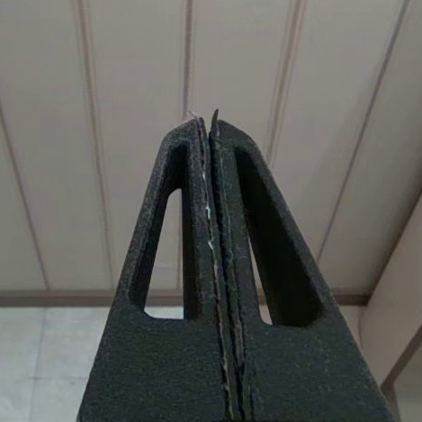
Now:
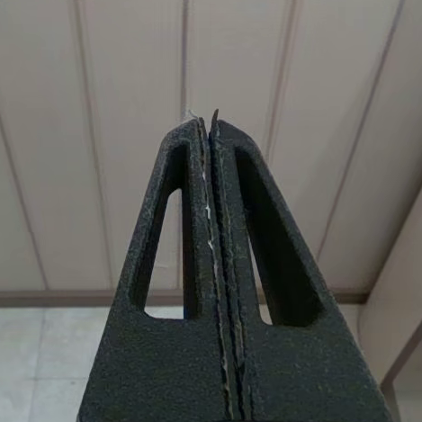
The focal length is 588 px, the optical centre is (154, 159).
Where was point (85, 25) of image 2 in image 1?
[88, 25]
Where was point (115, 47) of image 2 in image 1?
[119, 47]
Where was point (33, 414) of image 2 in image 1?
[34, 413]
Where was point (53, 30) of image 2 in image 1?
[57, 29]
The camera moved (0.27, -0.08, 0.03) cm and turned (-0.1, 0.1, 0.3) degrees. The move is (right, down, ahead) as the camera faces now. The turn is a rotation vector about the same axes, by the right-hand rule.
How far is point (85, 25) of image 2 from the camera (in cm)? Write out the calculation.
Same point in image 1: (88, 25)
Lens distortion: small
With the camera's turn undone = (88, 25) rotated by (0.1, -0.1, -0.3) degrees = (86, 24)
Parallax in x = 86 - 85 = 1 px, too small to triangulate
Depth by eye ≈ 69.3 cm
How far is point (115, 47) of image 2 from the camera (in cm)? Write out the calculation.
Same point in image 1: (119, 47)
Lens distortion: small
With the camera's turn undone = (119, 47) rotated by (0.1, -0.1, -0.3) degrees = (117, 46)
Parallax in x = 117 - 115 = 2 px, too small to triangulate
Depth by eye ≈ 71.8 cm
